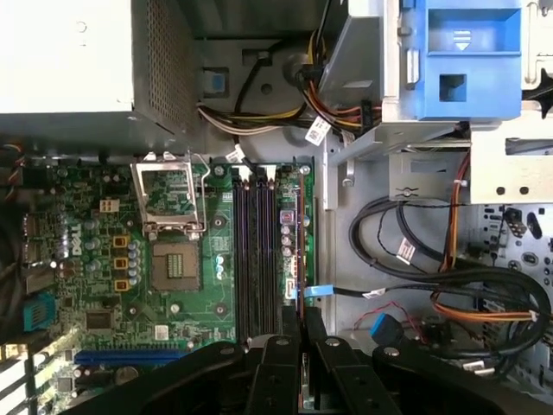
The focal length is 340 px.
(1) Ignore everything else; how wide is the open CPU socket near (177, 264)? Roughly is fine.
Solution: 39 mm
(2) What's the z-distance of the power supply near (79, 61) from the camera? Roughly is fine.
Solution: 143 mm
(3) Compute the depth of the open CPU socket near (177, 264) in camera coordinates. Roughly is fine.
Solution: 289 mm
